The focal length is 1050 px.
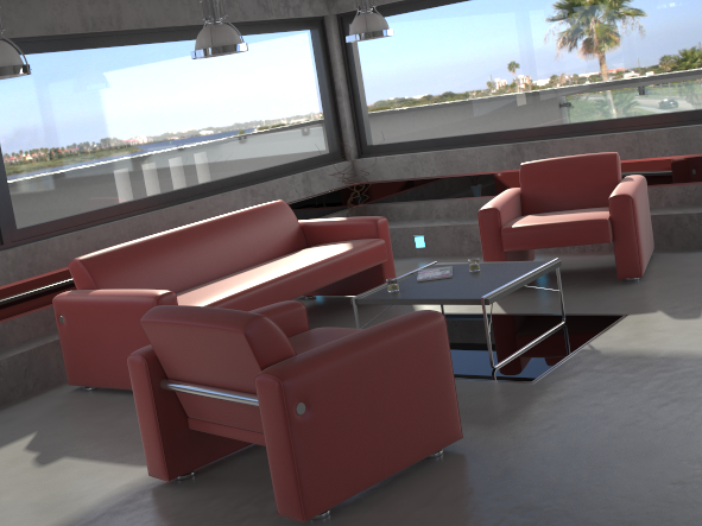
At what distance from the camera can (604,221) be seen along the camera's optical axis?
25.1ft

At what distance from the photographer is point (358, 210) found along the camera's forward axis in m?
10.9

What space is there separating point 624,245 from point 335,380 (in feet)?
12.9

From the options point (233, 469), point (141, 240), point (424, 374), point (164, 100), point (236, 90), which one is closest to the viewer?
point (424, 374)

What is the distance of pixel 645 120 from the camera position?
9108 millimetres

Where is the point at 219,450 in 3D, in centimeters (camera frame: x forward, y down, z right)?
(524, 93, -65)

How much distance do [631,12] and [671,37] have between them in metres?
0.42

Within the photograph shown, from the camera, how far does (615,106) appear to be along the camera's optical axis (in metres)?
9.29

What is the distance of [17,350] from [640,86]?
5.59 m

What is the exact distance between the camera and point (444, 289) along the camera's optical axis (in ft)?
21.4

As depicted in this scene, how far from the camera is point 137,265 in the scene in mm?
7372

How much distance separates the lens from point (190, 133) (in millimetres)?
9191

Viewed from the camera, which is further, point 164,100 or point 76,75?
point 164,100

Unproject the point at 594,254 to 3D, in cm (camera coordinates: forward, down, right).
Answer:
(901, -7, 208)

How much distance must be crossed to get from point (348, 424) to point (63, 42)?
15.8ft

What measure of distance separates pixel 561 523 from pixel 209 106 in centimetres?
619

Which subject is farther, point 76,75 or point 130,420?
point 76,75

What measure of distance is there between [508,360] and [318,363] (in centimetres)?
222

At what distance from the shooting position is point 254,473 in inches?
201

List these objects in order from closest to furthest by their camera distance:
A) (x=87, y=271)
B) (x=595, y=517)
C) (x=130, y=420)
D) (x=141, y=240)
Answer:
1. (x=595, y=517)
2. (x=130, y=420)
3. (x=87, y=271)
4. (x=141, y=240)

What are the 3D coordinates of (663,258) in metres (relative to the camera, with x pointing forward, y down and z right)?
(8.44, -0.04, 2.49)

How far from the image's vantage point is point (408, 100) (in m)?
10.5

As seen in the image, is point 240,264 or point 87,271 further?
point 240,264
